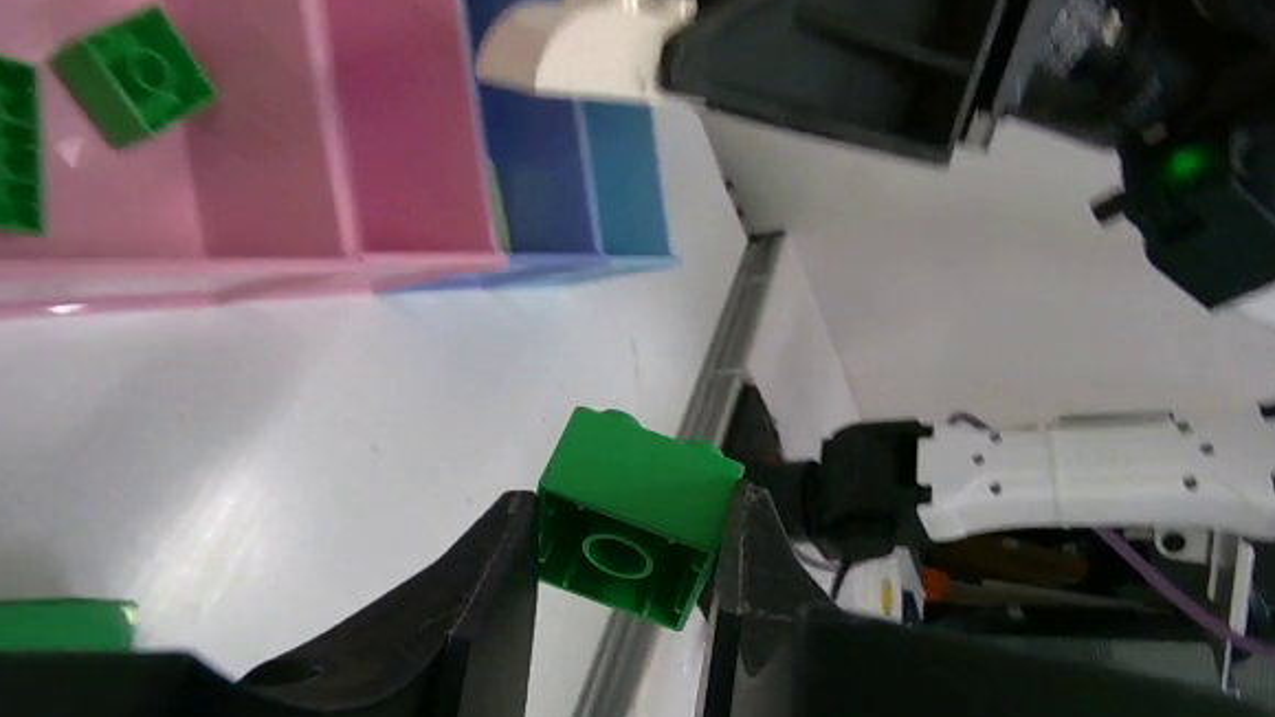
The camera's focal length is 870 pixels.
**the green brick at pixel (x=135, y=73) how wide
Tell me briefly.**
Maybe 1.5 inches.

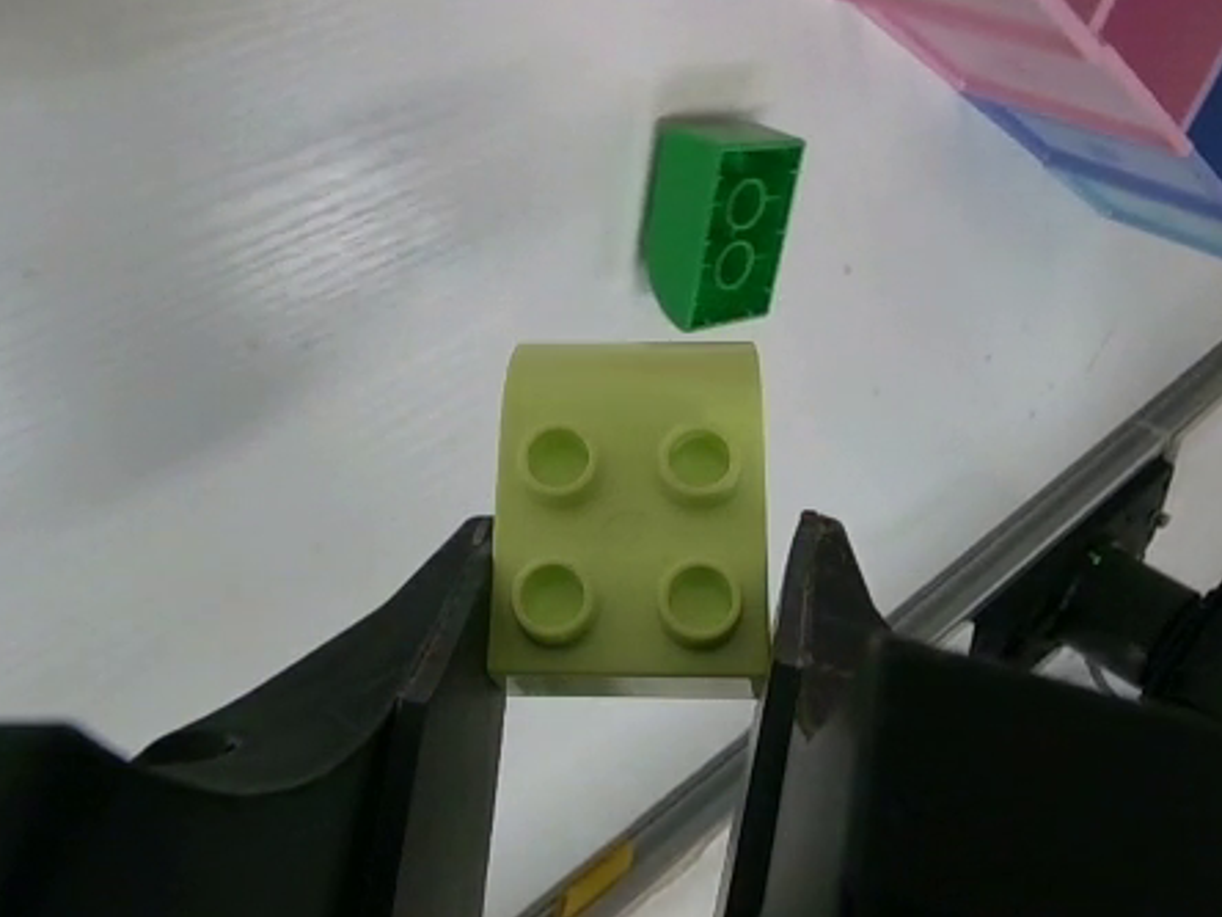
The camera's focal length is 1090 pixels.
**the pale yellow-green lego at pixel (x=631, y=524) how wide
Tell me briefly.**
Maybe 1.2 inches.

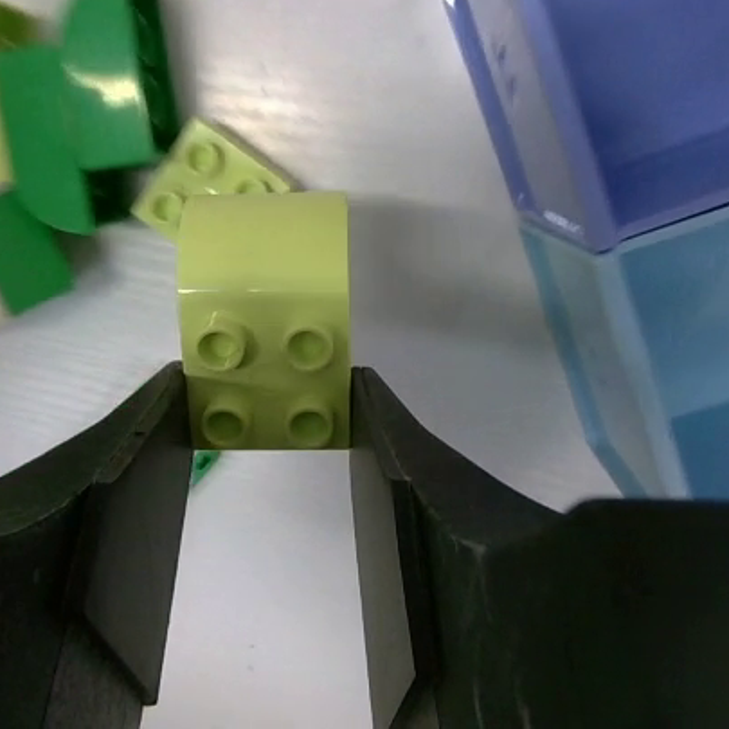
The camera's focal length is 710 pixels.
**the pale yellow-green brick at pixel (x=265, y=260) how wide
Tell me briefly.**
Maybe 1.2 inches.

